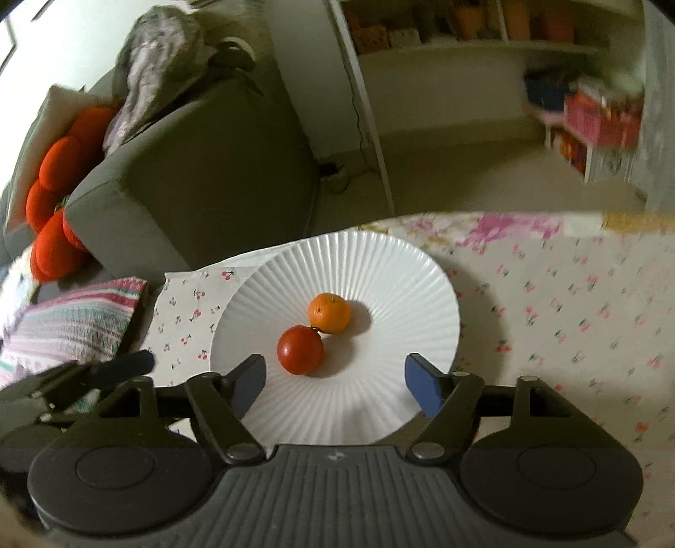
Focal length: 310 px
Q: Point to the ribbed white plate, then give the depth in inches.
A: (405, 286), 10.4 inches
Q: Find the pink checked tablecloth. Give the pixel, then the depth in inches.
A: I don't see a pink checked tablecloth.
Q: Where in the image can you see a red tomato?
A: (301, 351)
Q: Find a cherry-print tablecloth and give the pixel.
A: (570, 320)
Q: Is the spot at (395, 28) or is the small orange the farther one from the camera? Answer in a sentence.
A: Ranking the spot at (395, 28) and the small orange by depth, the farther comes out as the spot at (395, 28).
